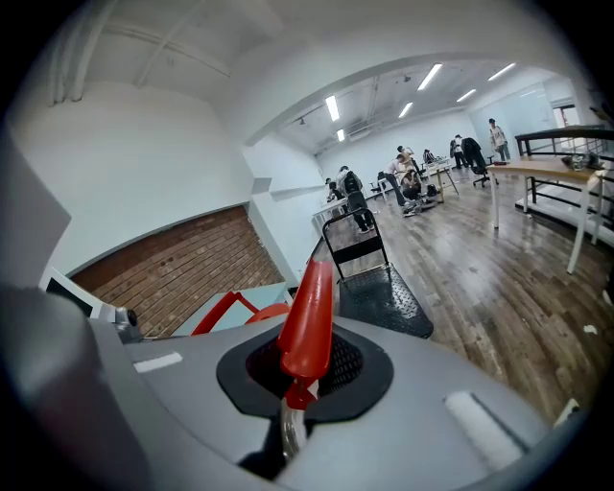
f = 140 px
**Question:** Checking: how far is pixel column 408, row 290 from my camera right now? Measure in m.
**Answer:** Its depth is about 0.964 meters.

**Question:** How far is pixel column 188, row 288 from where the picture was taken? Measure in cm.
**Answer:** Approximately 87.7 centimeters.

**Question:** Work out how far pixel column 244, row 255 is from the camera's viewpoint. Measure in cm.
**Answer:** About 147.3 centimeters from the camera.

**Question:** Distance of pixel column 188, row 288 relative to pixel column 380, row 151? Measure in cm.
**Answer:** Straight line: 657.0 centimeters.

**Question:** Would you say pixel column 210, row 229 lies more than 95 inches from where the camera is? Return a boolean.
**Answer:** False

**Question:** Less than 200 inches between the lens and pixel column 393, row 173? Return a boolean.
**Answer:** True

